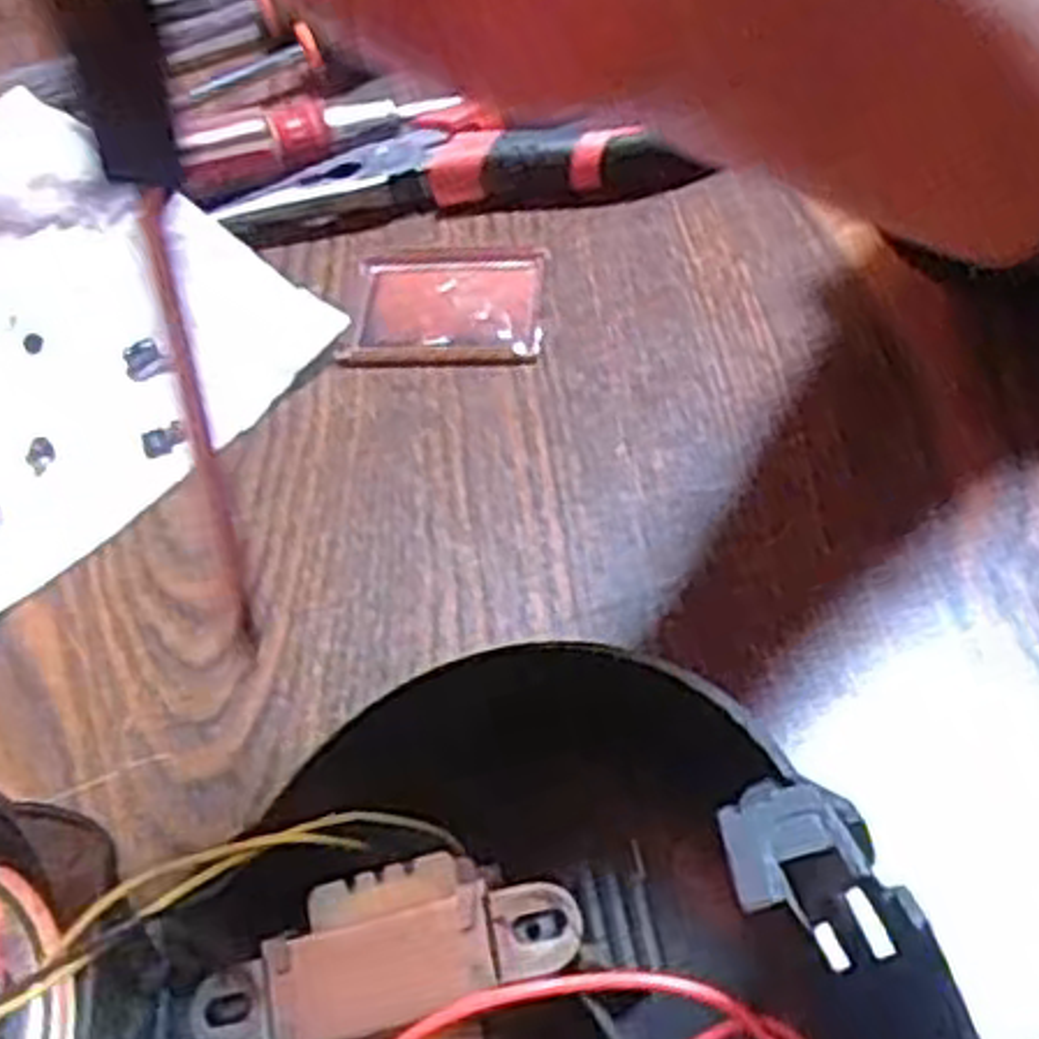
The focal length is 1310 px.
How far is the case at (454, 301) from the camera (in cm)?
33.2
